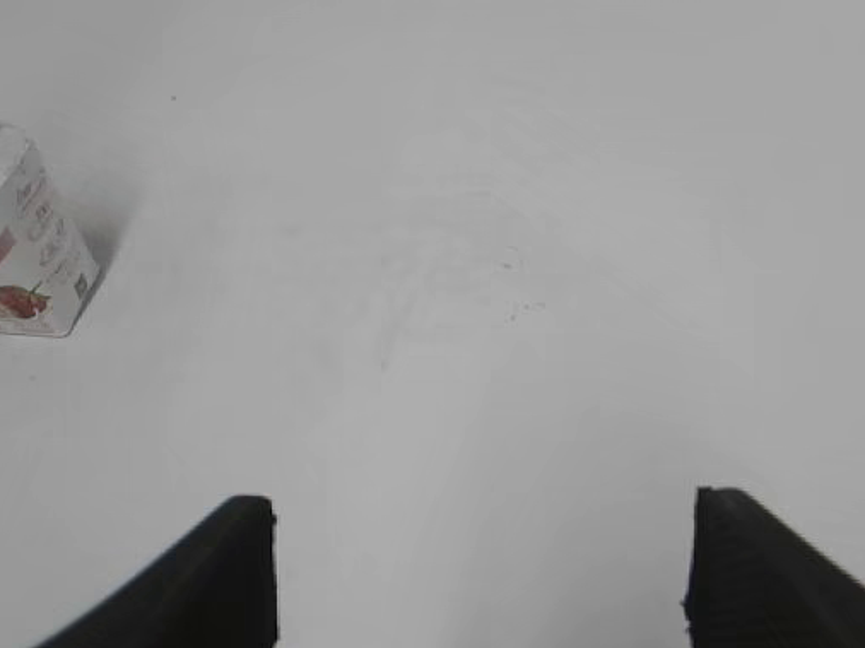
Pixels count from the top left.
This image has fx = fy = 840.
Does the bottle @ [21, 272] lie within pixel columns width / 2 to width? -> no
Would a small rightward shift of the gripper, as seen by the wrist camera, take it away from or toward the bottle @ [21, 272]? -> away from
